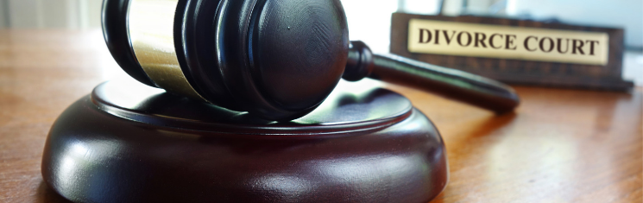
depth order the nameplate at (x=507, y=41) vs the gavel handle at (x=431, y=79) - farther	nameplate
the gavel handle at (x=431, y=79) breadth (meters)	0.02
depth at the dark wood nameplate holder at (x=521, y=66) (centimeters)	77
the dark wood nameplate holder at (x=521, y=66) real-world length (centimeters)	25
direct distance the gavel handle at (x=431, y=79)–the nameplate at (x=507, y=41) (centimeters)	24
